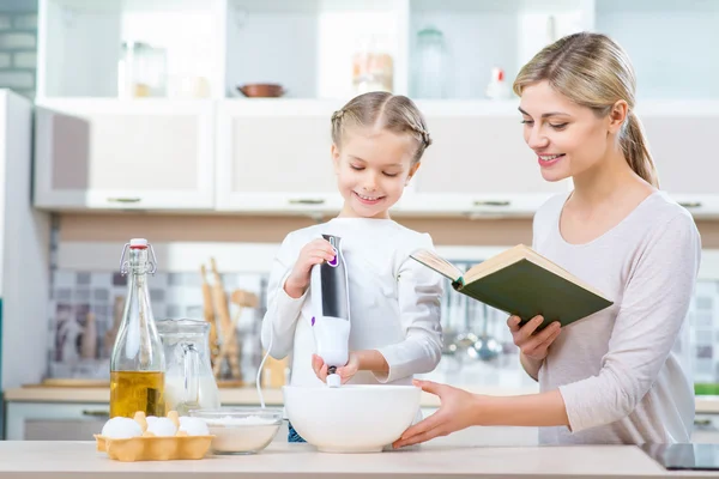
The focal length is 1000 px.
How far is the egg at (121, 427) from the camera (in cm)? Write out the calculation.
Edge pixels: (101, 429), (143, 431)
Real size ≈ 5.6 cm
Apparent size = sqrt((143 - 101)^2 + (431 - 429)^2) = 42 px
Depth = focal length * real size / apparent size = 1000 * 5.6 / 42 = 133.3 cm
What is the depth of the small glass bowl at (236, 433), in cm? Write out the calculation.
Edge pixels: (190, 414), (282, 414)
Real size ≈ 13.2 cm
Apparent size = 282 - 190 = 92 px
Depth = focal length * real size / apparent size = 1000 * 13.2 / 92 = 143.5 cm
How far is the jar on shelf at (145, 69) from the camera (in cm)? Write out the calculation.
Edge pixels: (143, 42), (143, 97)
Real size ≈ 21.7 cm
Apparent size = 97 - 42 = 55 px
Depth = focal length * real size / apparent size = 1000 * 21.7 / 55 = 394.5 cm
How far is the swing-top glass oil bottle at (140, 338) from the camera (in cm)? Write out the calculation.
Edge pixels: (134, 239), (137, 412)
Real size ≈ 26.5 cm
Apparent size = sqrt((137 - 134)^2 + (412 - 239)^2) = 173 px
Depth = focal length * real size / apparent size = 1000 * 26.5 / 173 = 153.2 cm
